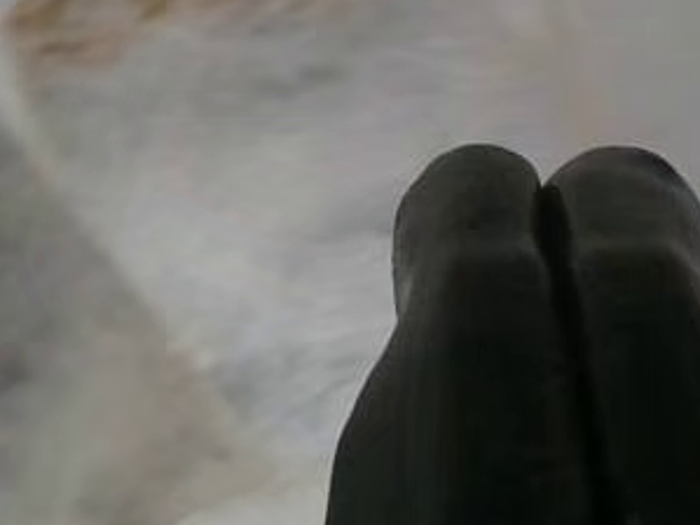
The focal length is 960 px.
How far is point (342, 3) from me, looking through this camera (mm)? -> 618mm
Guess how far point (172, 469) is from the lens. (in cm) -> 70.0cm
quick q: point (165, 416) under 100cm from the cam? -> yep
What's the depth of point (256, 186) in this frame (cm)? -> 65.3cm
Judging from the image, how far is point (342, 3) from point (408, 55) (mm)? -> 56mm
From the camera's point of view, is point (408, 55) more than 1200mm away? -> nope
